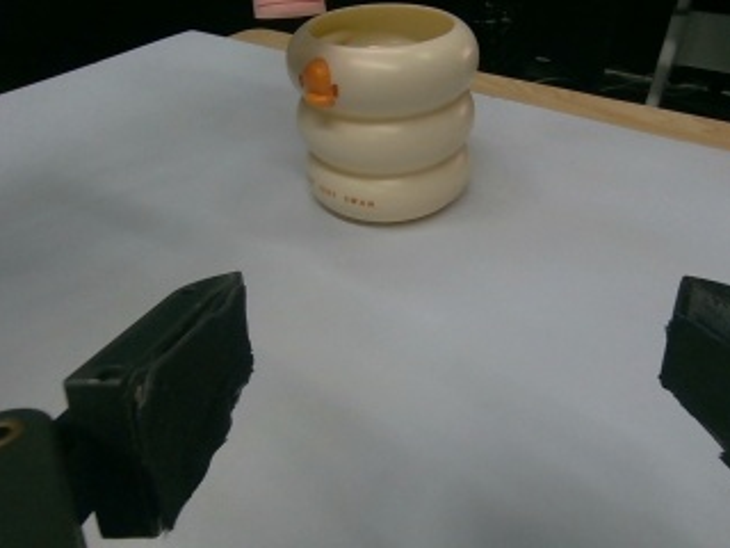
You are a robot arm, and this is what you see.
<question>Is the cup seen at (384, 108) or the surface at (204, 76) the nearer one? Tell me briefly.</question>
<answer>It looks like the cup seen at (384, 108) is nearer.</answer>
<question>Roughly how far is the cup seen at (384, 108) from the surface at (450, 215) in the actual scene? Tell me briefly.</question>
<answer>Roughly 8.2 centimeters in a straight line.</answer>
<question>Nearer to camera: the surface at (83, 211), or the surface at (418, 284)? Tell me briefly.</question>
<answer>Should be the surface at (418, 284).</answer>
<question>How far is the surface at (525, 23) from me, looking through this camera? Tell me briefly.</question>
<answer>It's 177.6 centimeters away.</answer>
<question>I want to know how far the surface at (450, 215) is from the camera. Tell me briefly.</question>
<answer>29.3 centimeters.</answer>
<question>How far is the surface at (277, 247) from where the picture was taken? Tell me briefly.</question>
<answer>28.3 centimeters.</answer>
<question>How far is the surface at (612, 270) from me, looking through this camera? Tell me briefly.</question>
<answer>Roughly 24.6 centimeters from the viewpoint.</answer>
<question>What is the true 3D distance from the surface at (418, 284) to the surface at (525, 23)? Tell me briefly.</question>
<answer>Just about 187.2 centimeters.</answer>
